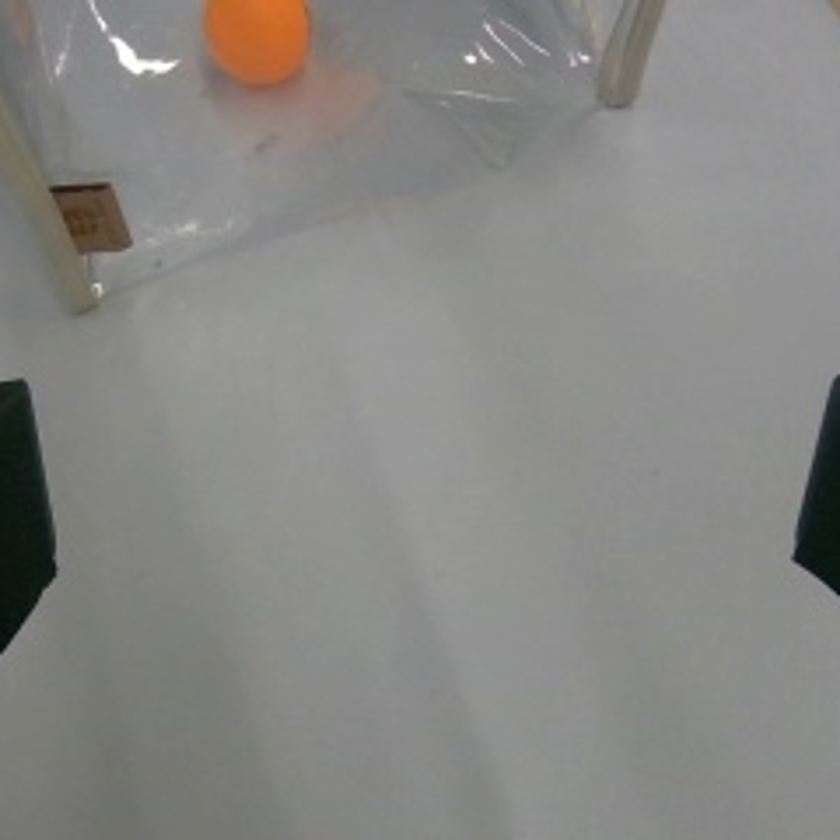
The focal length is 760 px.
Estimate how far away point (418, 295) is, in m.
0.274
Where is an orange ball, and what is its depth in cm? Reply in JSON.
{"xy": [264, 61], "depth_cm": 29.4}
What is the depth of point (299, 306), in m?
0.272
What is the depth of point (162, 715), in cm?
22.8
